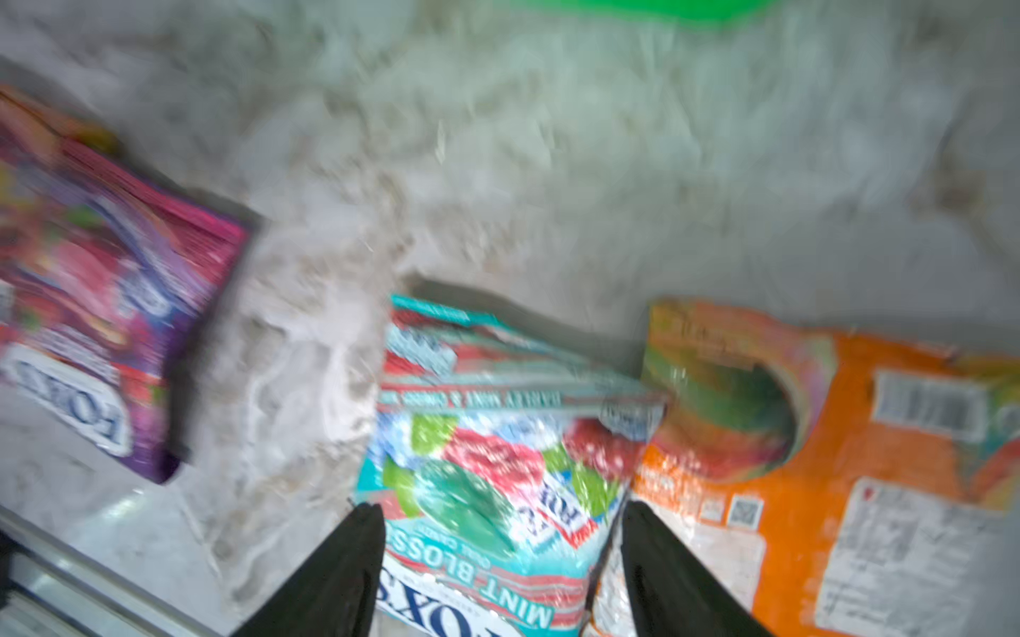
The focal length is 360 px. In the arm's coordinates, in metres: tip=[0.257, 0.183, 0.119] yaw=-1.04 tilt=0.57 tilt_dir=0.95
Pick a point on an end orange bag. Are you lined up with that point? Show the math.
End orange bag: at (830, 465)
Going straight down, the gripper lands at: (537, 457)
Gap right in the image ≈ 0.107 m
Gap up in the image ≈ 0.003 m
Image right, in the arm's axes = (cos(yaw), sin(yaw)) = (cos(-1.04), sin(-1.04)) = (0.506, -0.862)
Image up, in the arm's axes = (-sin(yaw), cos(yaw)) = (0.862, 0.506)
Move = gap right × image right + gap up × image up = 0.107 × (0.506, -0.862) + 0.003 × (0.862, 0.506) = (0.057, -0.091) m
Target = tip + move = (0.257, 0.183) + (0.057, -0.091) = (0.314, 0.092) m
Distance to move = √(0.057² + (-0.091)²) = 0.107 m
Lined up (within 0.02 m)? 0.107 ≥ 0.02, so no
